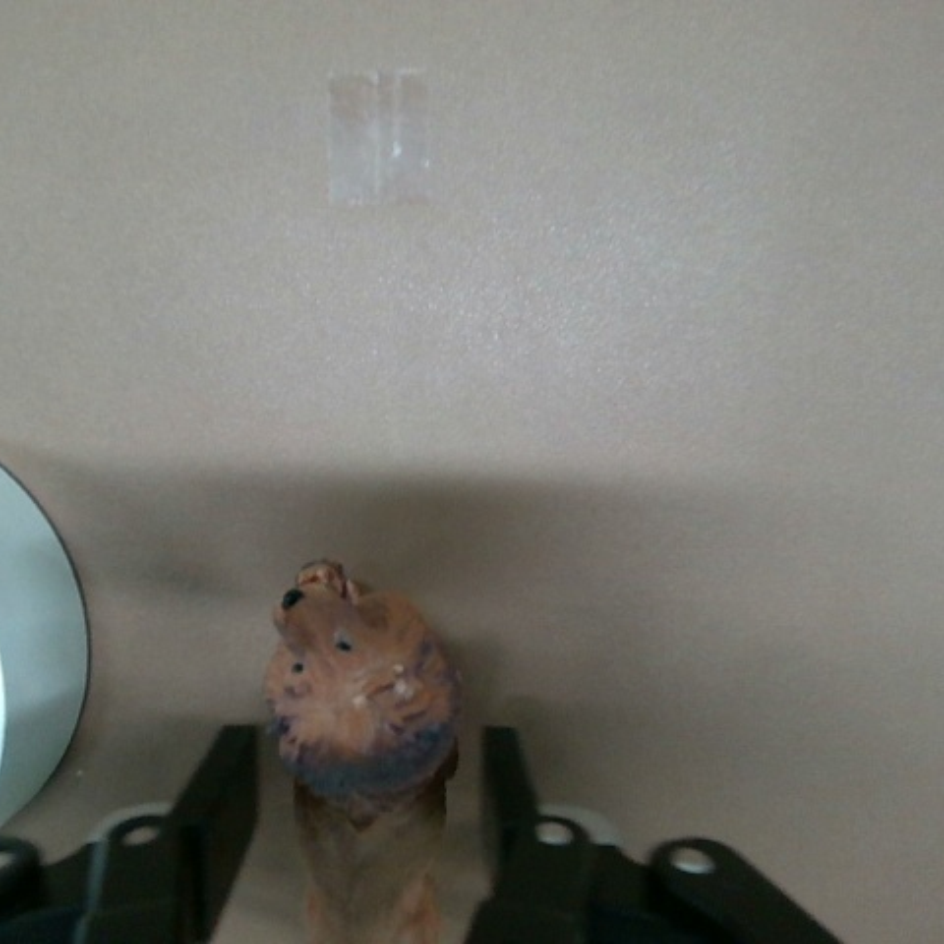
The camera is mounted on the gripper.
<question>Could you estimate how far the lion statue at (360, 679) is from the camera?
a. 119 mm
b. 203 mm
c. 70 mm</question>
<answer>a</answer>
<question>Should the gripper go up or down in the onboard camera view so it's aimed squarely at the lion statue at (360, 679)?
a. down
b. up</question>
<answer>b</answer>
